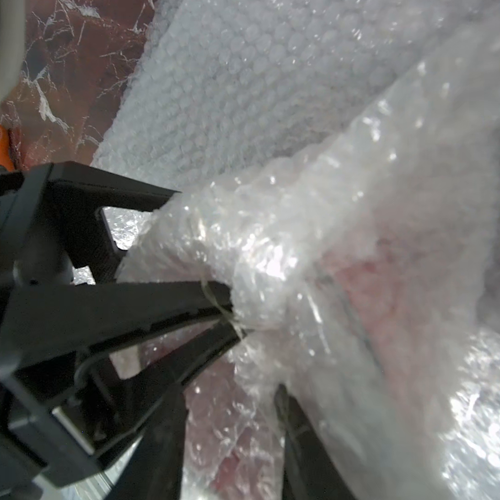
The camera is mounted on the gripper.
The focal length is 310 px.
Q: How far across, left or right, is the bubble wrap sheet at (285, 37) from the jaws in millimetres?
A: right: 30
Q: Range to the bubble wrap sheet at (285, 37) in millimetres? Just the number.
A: 166
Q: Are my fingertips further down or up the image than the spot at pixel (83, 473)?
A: up
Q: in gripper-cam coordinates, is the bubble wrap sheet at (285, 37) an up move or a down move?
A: up
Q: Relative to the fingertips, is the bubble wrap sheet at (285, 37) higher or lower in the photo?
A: higher
